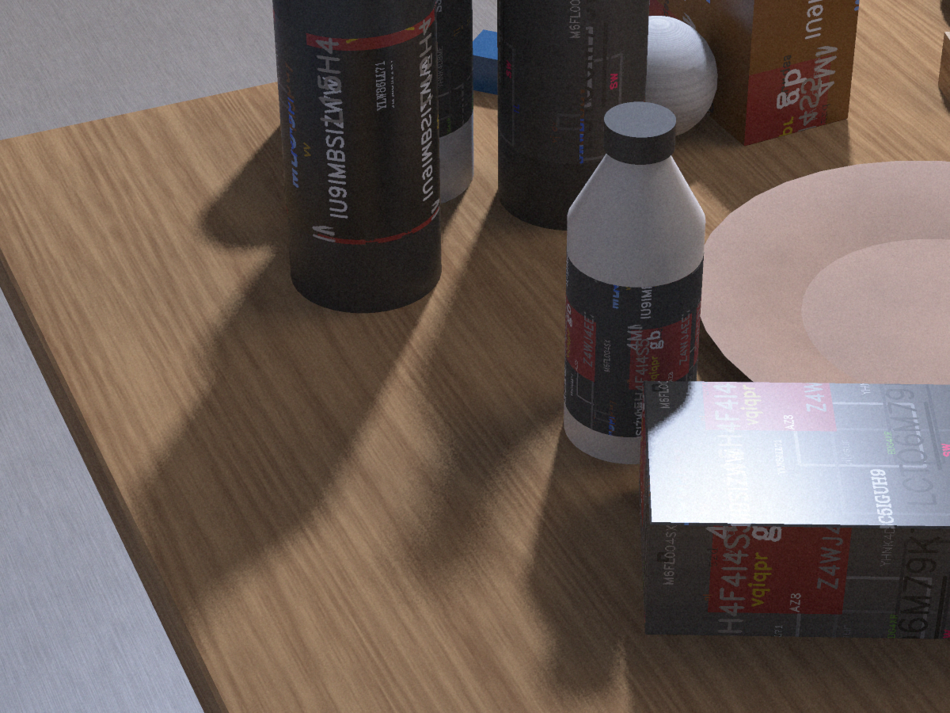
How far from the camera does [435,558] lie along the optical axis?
964mm

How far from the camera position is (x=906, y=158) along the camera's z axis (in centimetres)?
123.1

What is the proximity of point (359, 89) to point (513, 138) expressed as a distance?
138mm

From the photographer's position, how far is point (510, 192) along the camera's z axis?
46.49 inches

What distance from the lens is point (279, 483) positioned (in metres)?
1.006

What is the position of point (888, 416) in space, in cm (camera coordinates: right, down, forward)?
(17.2, 2.5, 94.5)

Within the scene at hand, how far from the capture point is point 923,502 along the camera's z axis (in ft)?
2.948

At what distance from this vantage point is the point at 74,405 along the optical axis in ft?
3.469

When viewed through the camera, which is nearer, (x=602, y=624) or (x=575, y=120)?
(x=602, y=624)

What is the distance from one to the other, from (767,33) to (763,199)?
0.332 feet

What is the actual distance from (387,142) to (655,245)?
0.555 ft

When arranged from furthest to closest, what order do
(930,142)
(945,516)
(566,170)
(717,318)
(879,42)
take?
(879,42) → (930,142) → (566,170) → (717,318) → (945,516)

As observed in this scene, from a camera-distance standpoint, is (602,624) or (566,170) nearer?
(602,624)

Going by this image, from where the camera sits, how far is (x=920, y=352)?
42.39 inches

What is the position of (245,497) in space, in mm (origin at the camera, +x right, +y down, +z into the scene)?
(-101, 62, 999)

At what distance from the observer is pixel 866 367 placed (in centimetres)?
106.7

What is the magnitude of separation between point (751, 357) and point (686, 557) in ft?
0.586

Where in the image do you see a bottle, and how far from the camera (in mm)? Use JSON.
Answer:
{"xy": [630, 283], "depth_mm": 960}
